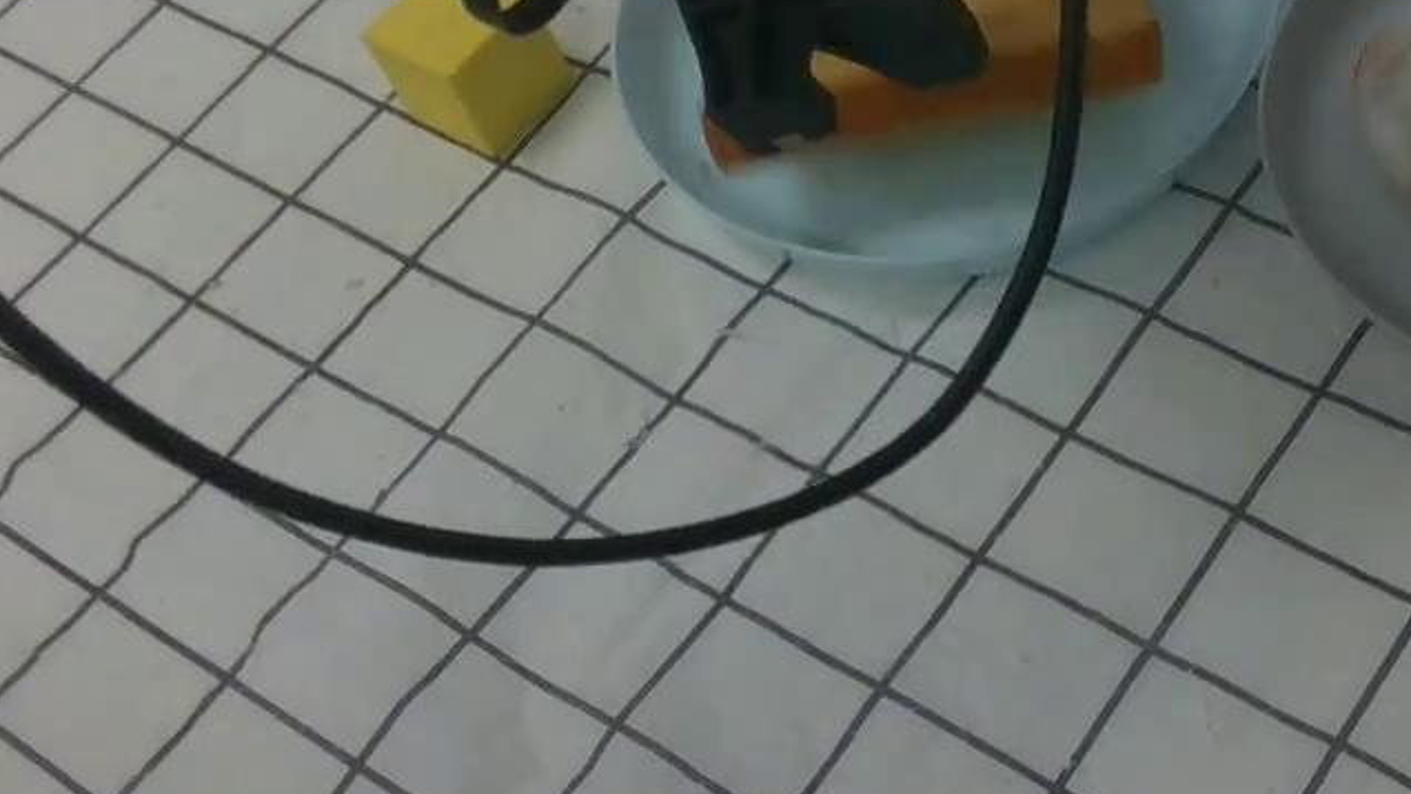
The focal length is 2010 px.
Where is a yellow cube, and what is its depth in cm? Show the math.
Pixel: (484, 78)
Opposite edges: (372, 23), (551, 112)
Apparent size = sqrt((551 - 372)^2 + (112 - 23)^2) = 200 px
Real size ≈ 5.3 cm
Distance from the camera = focal length * real size / apparent size = 2010 * 5.3 / 200 = 53.3 cm
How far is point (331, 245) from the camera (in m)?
0.567
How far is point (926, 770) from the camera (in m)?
0.451
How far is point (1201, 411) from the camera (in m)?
0.489
